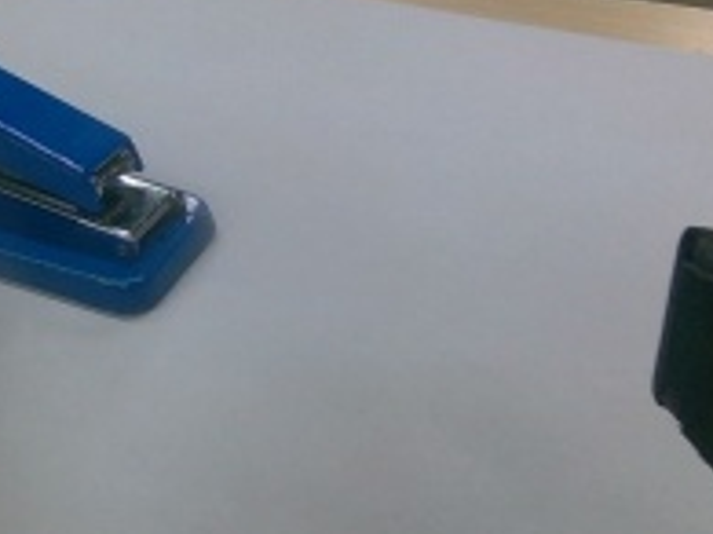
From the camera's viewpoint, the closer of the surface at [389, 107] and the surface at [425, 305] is the surface at [425, 305].
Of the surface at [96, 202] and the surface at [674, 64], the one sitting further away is the surface at [674, 64].
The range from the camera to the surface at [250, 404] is 20.0 centimetres.
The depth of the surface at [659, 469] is 19.2 centimetres.
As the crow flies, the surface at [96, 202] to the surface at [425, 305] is 9.6 centimetres.
